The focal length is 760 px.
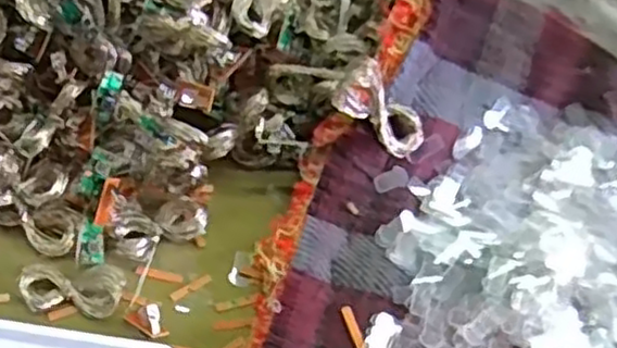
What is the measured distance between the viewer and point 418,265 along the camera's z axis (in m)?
0.35

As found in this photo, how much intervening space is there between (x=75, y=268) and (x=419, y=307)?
0.500 ft

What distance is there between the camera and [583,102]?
40.9 cm

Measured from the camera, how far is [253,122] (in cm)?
35.5

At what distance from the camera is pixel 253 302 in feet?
1.12

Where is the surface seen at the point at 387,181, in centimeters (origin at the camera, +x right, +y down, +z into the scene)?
(3.3, 0.4, 36.0)

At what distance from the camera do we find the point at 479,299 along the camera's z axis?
349 mm

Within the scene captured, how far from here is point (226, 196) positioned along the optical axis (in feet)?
1.21

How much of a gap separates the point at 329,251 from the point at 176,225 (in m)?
0.07

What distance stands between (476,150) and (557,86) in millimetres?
56

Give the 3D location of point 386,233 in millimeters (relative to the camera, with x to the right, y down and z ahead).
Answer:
(33, 28, 357)

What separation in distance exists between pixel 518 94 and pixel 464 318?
118mm

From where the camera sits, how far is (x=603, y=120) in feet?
1.33

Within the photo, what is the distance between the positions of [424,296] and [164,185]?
0.412 feet

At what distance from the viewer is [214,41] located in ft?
1.04

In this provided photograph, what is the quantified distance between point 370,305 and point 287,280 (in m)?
0.04

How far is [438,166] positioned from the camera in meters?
0.38

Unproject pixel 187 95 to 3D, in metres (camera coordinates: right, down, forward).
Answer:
(-0.054, -0.035, 0.336)
